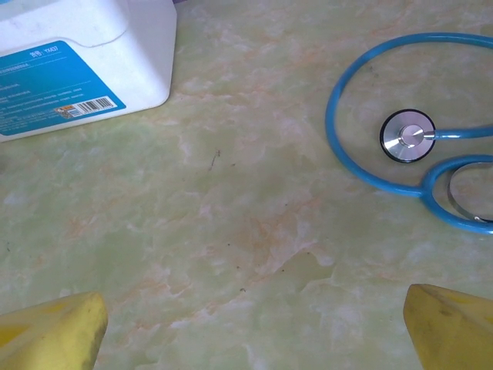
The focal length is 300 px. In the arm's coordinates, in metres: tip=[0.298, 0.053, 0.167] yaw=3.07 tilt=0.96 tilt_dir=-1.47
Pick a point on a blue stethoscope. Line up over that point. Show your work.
Blue stethoscope: pixel (408, 139)
Going straight down, the gripper lands at: (304, 330)
Offset right in the picture ≈ 0.104 m
Offset up in the picture ≈ 0.140 m
Picture right, in the arm's axes = (cos(yaw), sin(yaw)) = (cos(3.07), sin(3.07)) = (-0.997, 0.072)
Picture up, in the arm's axes = (-sin(yaw), cos(yaw)) = (-0.072, -0.997)
Move = offset right × picture right + offset up × picture up = 0.104 × (-0.997, 0.072) + 0.140 × (-0.072, -0.997) = (-0.114, -0.132) m
Goal = tip + move = (0.298, 0.053) + (-0.114, -0.132) = (0.184, -0.079) m
Distance to move = √((-0.114)² + (-0.132)²) = 0.174 m
Lined up to begin with (within 0.02 m)? 0.174 ≥ 0.02, so no
